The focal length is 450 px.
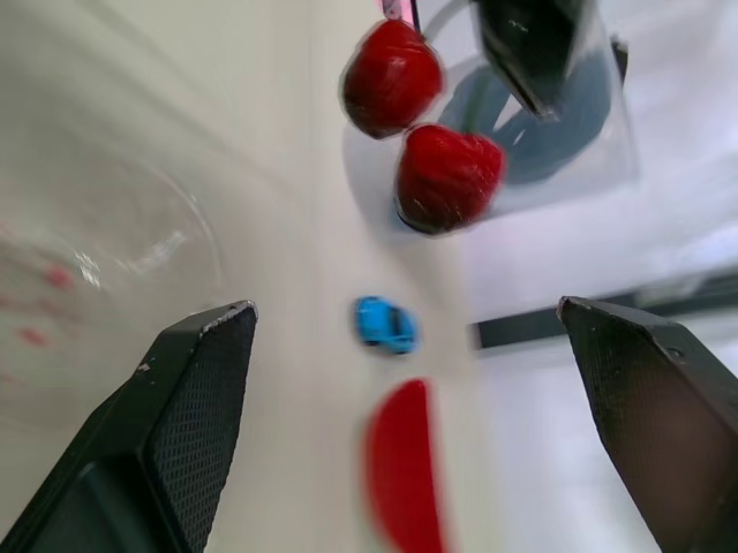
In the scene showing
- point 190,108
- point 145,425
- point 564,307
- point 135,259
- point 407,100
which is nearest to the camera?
point 145,425

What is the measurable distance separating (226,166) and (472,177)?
228 millimetres

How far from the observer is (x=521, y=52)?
0.400 ft

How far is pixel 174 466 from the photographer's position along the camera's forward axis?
6.1 centimetres

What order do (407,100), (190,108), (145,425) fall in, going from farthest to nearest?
1. (190,108)
2. (407,100)
3. (145,425)

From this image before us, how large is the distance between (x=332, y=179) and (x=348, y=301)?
0.121 metres

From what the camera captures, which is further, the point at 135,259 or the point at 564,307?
the point at 135,259

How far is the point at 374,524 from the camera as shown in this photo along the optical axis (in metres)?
0.327

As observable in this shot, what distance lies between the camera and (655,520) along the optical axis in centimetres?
6.9

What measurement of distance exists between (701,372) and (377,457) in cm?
31.5

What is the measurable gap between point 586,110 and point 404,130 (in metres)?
0.312

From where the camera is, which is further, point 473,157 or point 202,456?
point 473,157

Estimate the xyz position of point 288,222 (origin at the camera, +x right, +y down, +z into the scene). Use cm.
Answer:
(-6.2, -4.1, 35.0)

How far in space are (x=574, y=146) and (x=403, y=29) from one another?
0.322m

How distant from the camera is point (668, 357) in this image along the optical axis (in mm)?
68

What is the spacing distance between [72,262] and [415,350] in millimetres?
329

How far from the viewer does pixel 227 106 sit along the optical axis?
0.324m

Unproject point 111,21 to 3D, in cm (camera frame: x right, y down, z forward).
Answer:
(-14.7, -14.6, 25.7)

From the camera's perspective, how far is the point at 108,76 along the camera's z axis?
0.245 m

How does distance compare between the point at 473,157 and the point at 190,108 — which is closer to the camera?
the point at 473,157

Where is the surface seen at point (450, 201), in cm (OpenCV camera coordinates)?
(2.2, -2.0, 12.3)

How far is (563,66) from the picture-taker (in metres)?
0.121

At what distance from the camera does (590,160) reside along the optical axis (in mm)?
399
